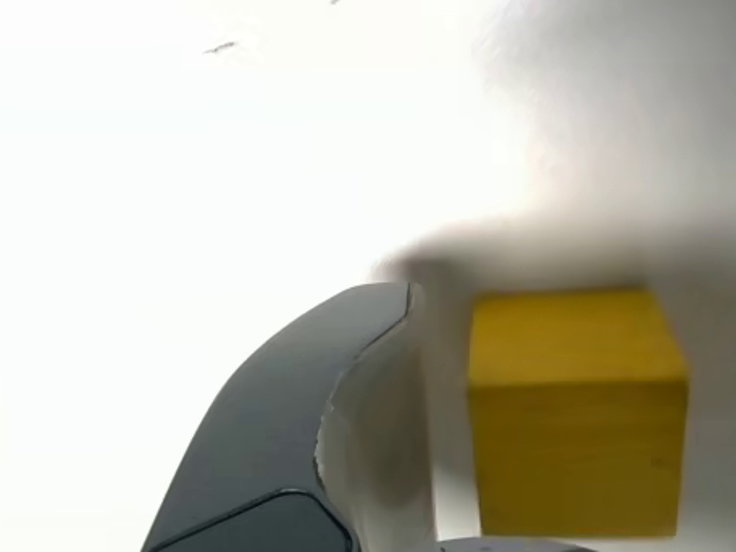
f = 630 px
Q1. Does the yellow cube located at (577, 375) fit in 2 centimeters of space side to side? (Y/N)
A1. N

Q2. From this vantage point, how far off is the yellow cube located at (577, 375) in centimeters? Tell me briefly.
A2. 11.7 centimeters from the camera.

